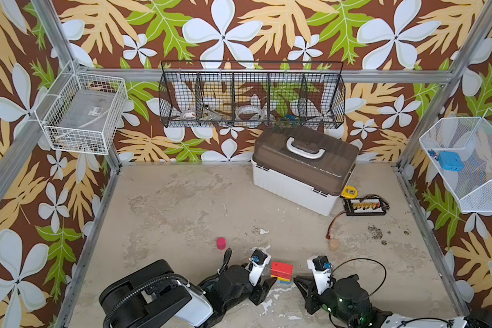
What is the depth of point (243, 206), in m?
1.095
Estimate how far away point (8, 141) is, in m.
0.694
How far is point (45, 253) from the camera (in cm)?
83.4
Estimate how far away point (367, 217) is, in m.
1.067
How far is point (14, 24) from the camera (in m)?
0.715
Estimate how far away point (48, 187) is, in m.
0.841
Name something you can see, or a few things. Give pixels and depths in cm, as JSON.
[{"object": "white toolbox brown lid", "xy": [307, 168], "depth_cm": 96.4}, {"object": "yellow tape measure", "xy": [349, 192], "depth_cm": 111.2}, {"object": "red black power cable", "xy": [327, 236], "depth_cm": 101.2}, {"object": "blue object in basket", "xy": [450, 160], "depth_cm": 87.2}, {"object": "black wire basket", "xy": [199, 93], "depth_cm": 98.5}]
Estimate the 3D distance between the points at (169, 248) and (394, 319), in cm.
67.3
